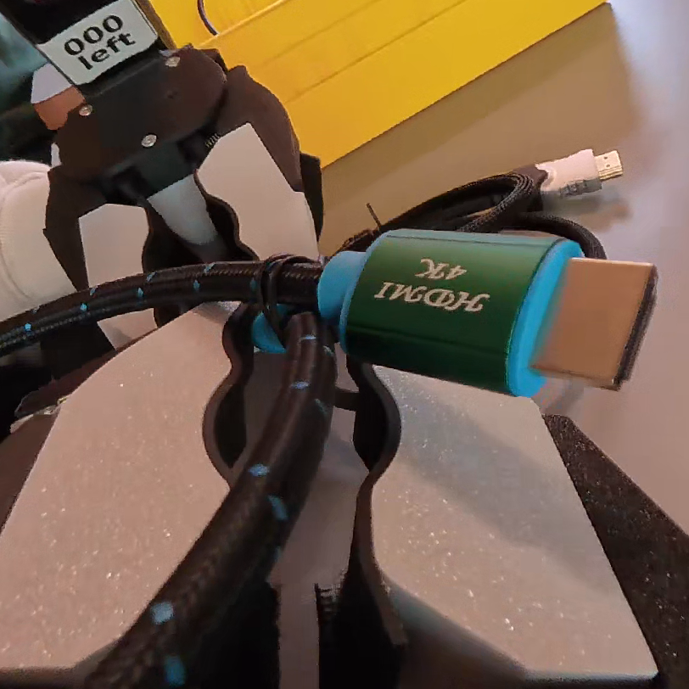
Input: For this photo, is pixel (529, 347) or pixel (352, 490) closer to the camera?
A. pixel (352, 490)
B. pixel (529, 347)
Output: B. pixel (529, 347)
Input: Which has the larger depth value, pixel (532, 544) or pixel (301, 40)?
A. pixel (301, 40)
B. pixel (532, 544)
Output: A. pixel (301, 40)
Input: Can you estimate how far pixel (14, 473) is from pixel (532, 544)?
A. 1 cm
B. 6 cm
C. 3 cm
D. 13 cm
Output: B. 6 cm
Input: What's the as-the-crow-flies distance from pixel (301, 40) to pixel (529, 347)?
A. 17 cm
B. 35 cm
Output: B. 35 cm
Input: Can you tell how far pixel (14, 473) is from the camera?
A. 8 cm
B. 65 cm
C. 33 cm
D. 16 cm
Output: A. 8 cm
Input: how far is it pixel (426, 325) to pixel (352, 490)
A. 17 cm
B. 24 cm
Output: A. 17 cm
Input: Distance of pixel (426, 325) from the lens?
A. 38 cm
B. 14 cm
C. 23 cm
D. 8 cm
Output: D. 8 cm
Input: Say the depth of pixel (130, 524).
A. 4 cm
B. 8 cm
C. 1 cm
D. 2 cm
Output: B. 8 cm
